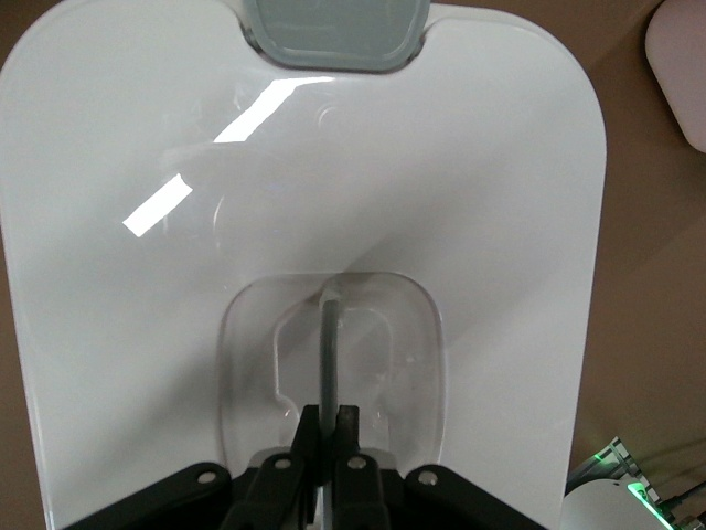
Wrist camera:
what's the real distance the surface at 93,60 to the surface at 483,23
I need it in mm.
It comes to 137 mm.
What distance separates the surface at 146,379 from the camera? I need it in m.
Roughly 0.171 m.
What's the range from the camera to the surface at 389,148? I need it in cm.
About 16.1 cm.
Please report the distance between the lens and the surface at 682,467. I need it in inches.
The surface at 682,467 sits about 26.1 in away.
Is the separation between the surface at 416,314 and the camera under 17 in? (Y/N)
Y
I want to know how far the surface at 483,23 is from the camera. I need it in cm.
Close to 15.6 cm.
